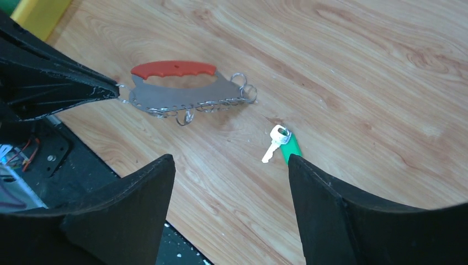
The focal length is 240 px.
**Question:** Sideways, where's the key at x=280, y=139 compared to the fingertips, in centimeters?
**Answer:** Right 6.8 cm

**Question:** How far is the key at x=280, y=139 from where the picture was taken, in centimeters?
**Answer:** 30.4 cm

